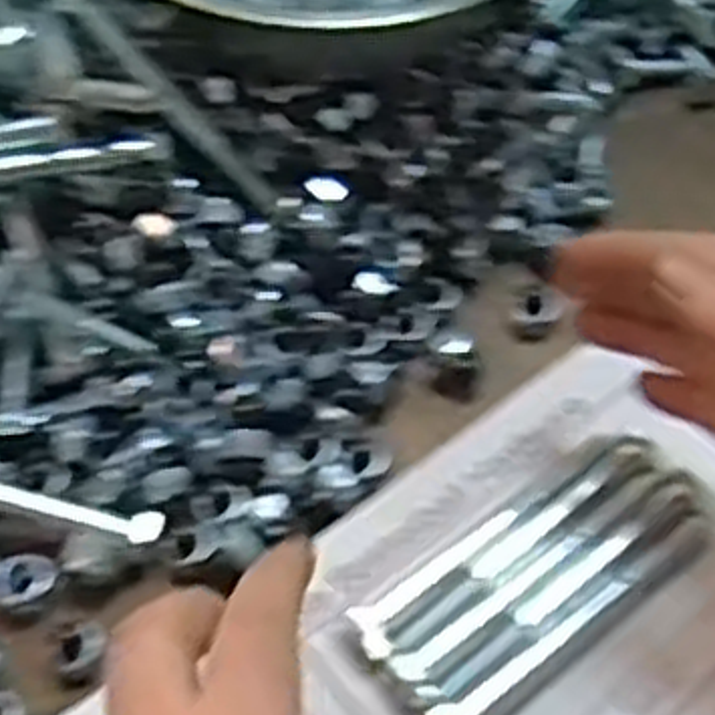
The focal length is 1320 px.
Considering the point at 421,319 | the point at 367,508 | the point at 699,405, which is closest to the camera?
the point at 699,405

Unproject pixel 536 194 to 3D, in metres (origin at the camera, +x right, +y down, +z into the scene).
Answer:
(0.069, -0.063, 0.503)

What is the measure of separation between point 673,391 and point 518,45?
0.580 feet

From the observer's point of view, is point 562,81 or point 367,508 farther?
point 562,81

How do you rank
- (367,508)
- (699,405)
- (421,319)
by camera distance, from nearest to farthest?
(699,405) < (367,508) < (421,319)

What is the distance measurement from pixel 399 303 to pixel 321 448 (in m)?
0.06

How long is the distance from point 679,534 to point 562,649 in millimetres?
51

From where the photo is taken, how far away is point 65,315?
0.46 metres

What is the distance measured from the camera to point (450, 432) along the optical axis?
470 mm

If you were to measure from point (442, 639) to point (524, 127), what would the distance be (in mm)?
201

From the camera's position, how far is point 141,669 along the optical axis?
31.6 cm

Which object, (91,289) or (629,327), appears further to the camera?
(91,289)

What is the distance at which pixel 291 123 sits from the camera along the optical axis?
476mm

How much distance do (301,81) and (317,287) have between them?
0.265 ft

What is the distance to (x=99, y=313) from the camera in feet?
1.53

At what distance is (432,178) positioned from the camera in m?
0.48

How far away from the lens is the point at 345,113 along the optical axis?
0.48 metres

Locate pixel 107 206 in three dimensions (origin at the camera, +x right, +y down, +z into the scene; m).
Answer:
(-0.090, -0.054, 0.472)

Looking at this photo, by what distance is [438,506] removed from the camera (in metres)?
0.43

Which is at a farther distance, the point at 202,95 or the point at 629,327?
the point at 202,95

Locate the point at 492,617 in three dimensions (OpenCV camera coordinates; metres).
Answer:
(0.041, 0.077, 0.405)

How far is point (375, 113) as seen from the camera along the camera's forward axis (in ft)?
1.58

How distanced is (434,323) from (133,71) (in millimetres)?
140
